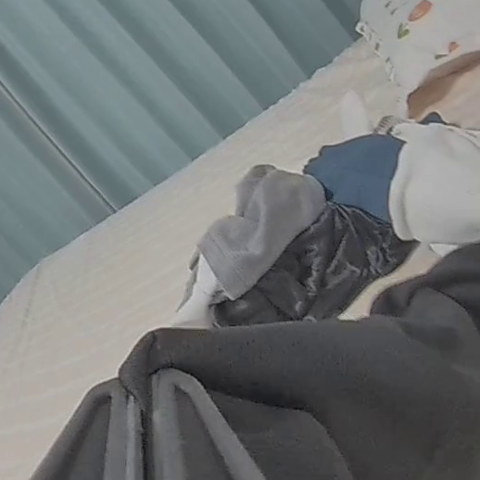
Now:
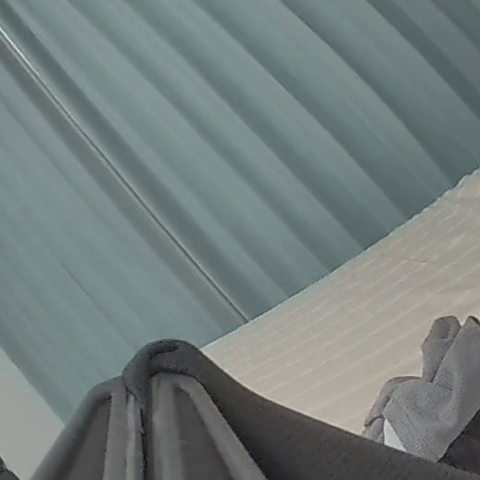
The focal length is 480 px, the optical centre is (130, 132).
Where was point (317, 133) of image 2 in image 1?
[184, 31]
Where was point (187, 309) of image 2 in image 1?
[62, 206]
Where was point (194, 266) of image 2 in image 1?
[67, 162]
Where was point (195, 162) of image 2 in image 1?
[66, 59]
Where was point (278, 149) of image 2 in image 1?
[146, 46]
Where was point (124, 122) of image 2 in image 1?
out of view
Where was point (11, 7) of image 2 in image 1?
out of view
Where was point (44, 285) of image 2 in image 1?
out of view
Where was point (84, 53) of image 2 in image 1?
out of view
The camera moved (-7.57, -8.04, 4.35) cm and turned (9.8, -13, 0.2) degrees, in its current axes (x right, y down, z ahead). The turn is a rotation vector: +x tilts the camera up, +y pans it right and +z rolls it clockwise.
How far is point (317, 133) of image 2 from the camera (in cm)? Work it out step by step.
In image 1: (184, 31)
Lens distortion: too large to triangulate
Estimated depth ~ 162.7 cm
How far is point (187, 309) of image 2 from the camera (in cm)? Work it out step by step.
In image 1: (62, 206)
Lens distortion: too large to triangulate
Estimated depth ~ 207.6 cm
